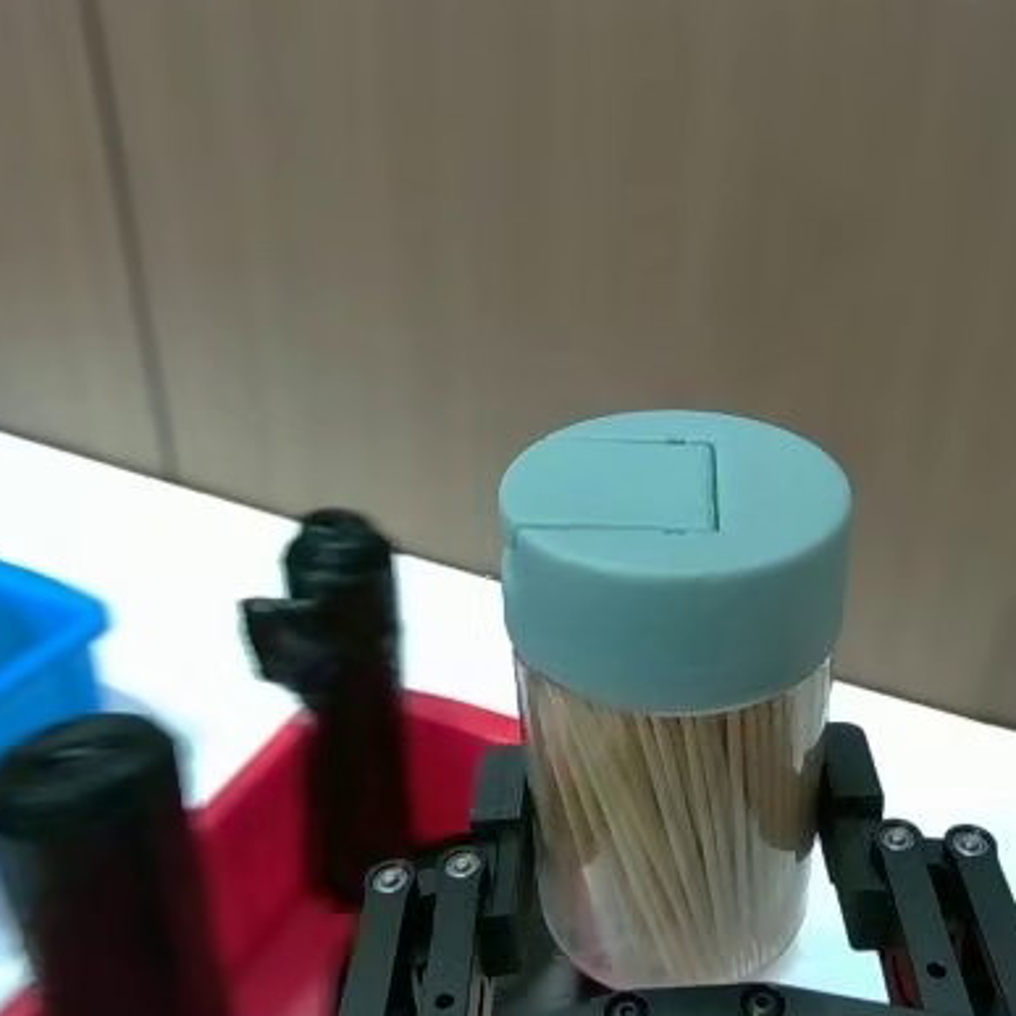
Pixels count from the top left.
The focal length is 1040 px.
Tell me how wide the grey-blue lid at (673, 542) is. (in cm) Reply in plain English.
The span of the grey-blue lid at (673, 542) from edge to edge is 4.2 cm.

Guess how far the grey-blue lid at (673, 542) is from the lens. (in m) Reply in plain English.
The grey-blue lid at (673, 542) sits 0.119 m from the camera.

